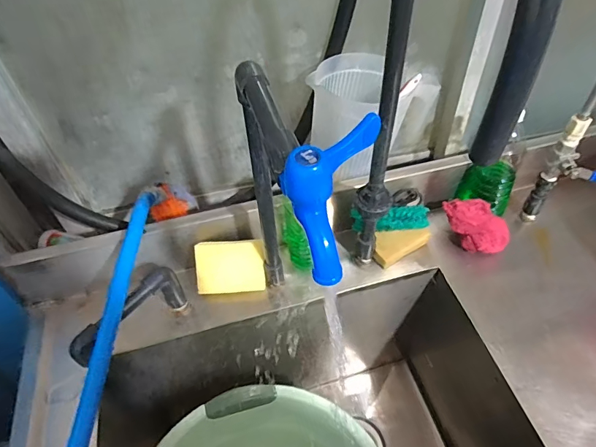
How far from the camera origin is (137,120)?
2.097ft

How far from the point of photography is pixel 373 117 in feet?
0.812

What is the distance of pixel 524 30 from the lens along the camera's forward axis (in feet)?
0.677

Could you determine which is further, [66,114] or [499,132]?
[66,114]

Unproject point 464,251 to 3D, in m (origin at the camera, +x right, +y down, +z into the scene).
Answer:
(0.278, 0.047, 0.679)

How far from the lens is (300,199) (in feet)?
0.831

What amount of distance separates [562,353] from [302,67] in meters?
0.559

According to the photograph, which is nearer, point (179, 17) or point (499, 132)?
point (499, 132)

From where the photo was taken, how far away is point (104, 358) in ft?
1.638

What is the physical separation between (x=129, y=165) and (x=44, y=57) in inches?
7.50

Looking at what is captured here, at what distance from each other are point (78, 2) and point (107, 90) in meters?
0.115

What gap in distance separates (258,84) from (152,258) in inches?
15.07

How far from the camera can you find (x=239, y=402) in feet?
2.193

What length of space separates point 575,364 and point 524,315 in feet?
0.287

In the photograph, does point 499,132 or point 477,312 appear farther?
point 477,312

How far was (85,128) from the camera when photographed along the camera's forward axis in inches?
24.74

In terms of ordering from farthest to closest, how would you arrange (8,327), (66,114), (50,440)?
(8,327), (66,114), (50,440)

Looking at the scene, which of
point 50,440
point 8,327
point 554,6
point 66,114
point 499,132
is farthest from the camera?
point 8,327

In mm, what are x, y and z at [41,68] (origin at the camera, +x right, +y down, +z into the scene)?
(-329, -200, 556)

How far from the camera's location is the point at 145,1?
52.5cm

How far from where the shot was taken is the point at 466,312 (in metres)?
0.609

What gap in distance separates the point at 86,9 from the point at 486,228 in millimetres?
623

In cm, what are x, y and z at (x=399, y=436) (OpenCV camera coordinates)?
(20.8, 43.3, 83.4)
